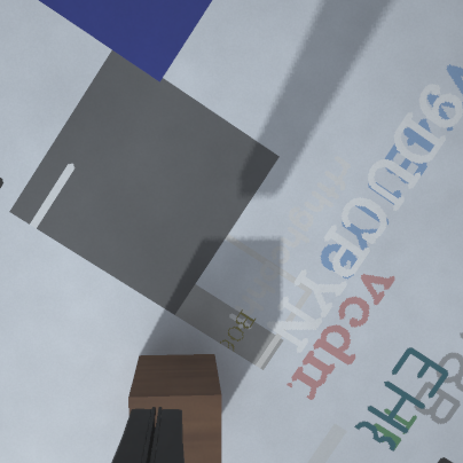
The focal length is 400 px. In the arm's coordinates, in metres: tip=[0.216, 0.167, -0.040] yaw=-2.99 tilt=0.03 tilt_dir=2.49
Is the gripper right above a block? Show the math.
Block: at (189, 394)
Spot straight below the gripper: (164, 354)
Offset right in the image: about 0.011 m
Offset up in the image: about 0.000 m
Image right, in the arm's axes = (cos(yaw), sin(yaw)) = (cos(-2.99), sin(-2.99)) = (-0.989, -0.151)
Image up, in the arm's axes = (-sin(yaw), cos(yaw)) = (0.151, -0.989)
Move = offset right * image right + offset up * image up = 0.011 * (-0.989, -0.151) + 0.000 * (0.151, -0.989) = (-0.011, -0.002) m
Target = tip + move = (0.216, 0.167) + (-0.011, -0.002) = (0.205, 0.165) m
Length of the move = sqrt((-0.011)^2 + (-0.002)^2) = 0.011 m
Lined up (within 0.02 m)? 0.011 < 0.02, so yes
